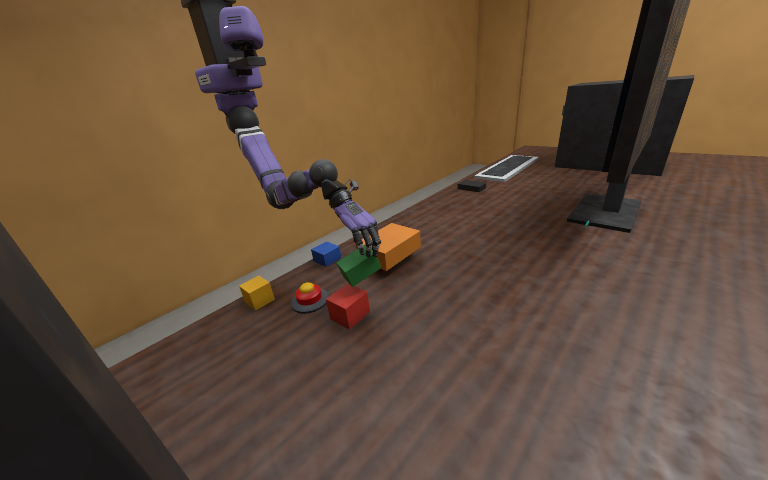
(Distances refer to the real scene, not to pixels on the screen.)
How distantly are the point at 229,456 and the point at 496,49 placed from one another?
5.262 metres

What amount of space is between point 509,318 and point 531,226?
2.025 feet

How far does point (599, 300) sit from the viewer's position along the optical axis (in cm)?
84.9

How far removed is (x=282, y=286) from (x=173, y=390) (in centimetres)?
41.9

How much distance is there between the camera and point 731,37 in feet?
9.660

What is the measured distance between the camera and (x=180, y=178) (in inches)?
82.02

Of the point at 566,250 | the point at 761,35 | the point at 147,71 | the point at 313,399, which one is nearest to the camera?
the point at 313,399

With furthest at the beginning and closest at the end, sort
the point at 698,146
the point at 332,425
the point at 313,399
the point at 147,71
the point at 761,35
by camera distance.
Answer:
the point at 698,146
the point at 761,35
the point at 147,71
the point at 313,399
the point at 332,425

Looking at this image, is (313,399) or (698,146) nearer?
(313,399)

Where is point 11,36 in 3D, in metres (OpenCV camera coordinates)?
(-1.776, -0.970, 1.433)

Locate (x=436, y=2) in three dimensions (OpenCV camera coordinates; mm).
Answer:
(626, -2833, 3585)

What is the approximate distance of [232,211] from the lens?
2.401 metres

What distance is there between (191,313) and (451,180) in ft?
11.953

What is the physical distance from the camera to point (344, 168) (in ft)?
10.342

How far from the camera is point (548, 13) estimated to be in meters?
3.786

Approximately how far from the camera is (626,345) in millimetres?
706

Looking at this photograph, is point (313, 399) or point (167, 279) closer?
point (313, 399)

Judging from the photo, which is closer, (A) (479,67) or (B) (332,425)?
(B) (332,425)

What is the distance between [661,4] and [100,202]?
8.647ft

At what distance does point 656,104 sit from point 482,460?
1.472 metres

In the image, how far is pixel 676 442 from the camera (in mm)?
520

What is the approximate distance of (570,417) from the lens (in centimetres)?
57.3

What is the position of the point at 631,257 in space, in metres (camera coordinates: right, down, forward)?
(0.840, 0.059, 1.020)
